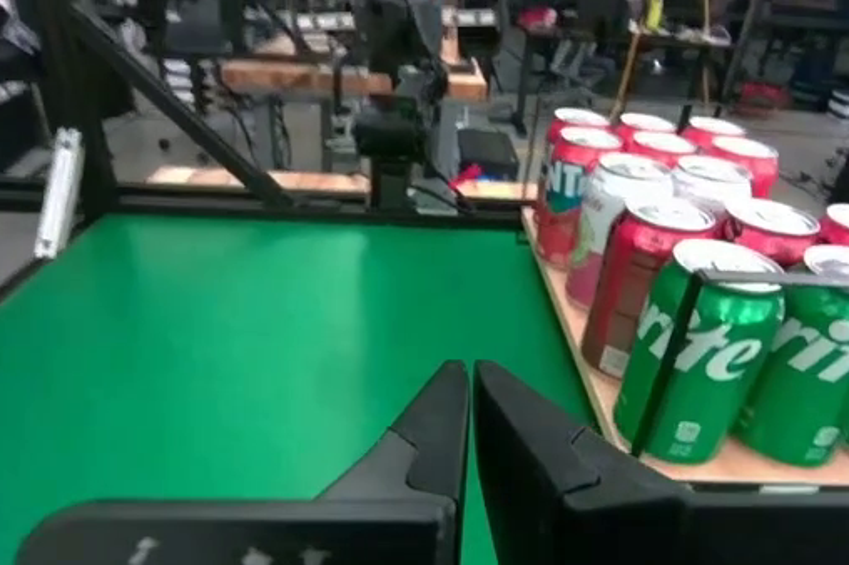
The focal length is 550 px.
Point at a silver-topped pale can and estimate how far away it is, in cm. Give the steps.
Pixel: (629, 174)
Endpoints: (570, 265), (651, 158)
Size in the image = sqrt((651 - 570)^2 + (265 - 158)^2) = 134 px
Actual size ≈ 10.3 cm
Depth = focal length * actual size / size in the image = 550 * 10.3 / 134 = 42.3 cm
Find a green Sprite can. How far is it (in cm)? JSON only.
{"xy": [737, 315], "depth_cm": 25.8}
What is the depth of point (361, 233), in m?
0.673
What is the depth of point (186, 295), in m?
0.531
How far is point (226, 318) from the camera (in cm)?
50.1
